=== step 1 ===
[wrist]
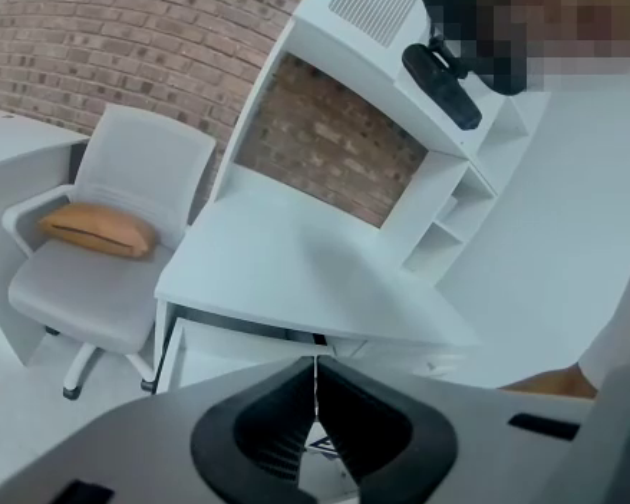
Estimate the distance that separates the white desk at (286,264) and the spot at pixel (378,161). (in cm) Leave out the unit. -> 69.3
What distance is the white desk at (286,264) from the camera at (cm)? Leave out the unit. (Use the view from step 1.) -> 47.3
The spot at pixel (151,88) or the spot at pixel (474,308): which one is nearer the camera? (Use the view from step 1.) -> spot at pixel (151,88)
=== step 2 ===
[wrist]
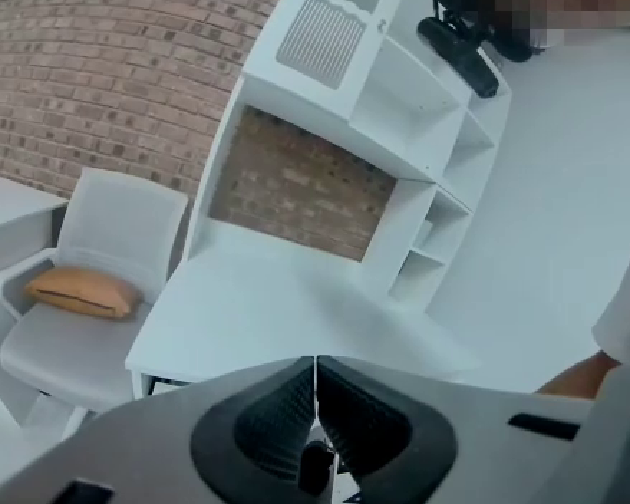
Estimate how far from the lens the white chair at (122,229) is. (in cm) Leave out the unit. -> 62.4
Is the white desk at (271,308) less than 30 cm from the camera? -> nope
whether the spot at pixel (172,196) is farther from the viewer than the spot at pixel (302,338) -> yep
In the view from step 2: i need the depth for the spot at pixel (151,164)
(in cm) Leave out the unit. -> 65.9
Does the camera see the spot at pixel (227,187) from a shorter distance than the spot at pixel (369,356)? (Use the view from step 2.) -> nope
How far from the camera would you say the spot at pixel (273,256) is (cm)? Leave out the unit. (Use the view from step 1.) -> 47.9
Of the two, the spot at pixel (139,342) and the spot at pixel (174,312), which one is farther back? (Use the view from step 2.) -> spot at pixel (174,312)
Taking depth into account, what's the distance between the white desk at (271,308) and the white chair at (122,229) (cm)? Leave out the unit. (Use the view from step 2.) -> 62.8
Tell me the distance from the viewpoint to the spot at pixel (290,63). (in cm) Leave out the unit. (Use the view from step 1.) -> 62.2
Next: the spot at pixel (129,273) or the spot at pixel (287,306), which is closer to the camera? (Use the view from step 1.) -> spot at pixel (287,306)
